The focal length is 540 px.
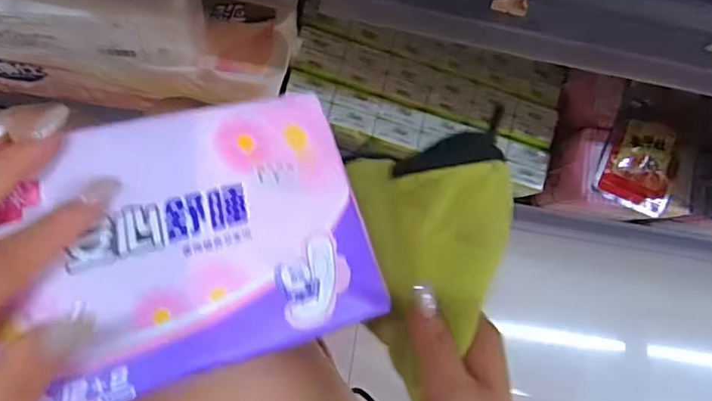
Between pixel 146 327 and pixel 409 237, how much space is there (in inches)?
5.51

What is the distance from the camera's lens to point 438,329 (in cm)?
26.9

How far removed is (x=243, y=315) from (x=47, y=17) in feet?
1.124

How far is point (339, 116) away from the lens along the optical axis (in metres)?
0.620

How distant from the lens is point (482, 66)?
65.9 centimetres

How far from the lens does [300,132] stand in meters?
0.245

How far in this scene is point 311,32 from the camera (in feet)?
2.063

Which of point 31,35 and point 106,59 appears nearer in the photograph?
point 31,35

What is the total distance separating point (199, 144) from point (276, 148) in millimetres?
33

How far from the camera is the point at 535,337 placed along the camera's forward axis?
1.841 m

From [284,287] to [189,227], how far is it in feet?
0.148

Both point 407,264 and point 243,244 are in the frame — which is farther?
point 407,264

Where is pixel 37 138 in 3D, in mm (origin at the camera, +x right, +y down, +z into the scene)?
(-112, -22, 184)

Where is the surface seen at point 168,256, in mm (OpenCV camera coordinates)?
(-71, 21, 200)

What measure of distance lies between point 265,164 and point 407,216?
0.281 feet

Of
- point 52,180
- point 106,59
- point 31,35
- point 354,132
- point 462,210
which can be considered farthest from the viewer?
point 354,132

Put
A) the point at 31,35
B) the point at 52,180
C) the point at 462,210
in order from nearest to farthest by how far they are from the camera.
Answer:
1. the point at 52,180
2. the point at 462,210
3. the point at 31,35

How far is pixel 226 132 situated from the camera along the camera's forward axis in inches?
8.89

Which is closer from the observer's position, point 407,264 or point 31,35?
point 407,264

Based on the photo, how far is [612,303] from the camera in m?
1.464

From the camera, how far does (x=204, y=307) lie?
19.9 centimetres

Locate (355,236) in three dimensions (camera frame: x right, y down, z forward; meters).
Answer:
(-0.001, 0.016, 0.247)
